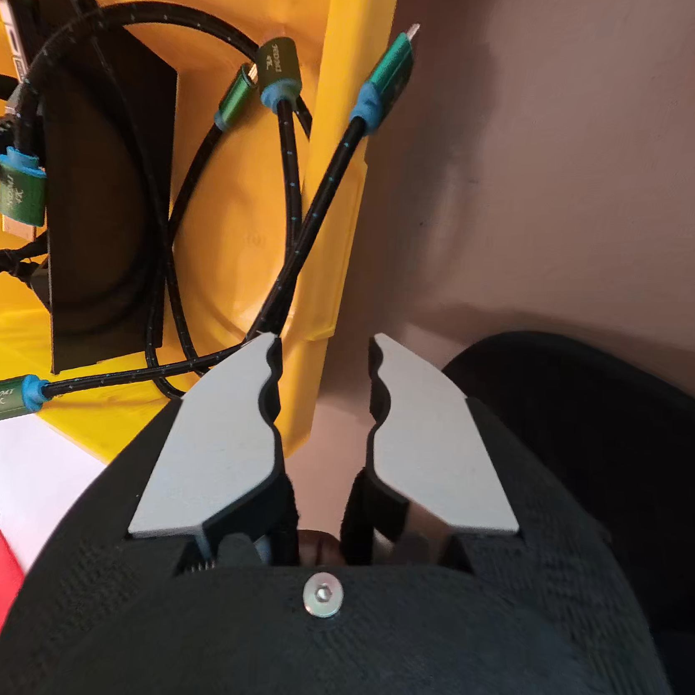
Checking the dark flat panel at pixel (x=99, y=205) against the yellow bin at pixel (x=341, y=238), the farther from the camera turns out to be the dark flat panel.
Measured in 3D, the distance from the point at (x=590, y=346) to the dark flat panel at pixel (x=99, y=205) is 0.26 metres.
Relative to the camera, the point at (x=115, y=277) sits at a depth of 0.21 metres.
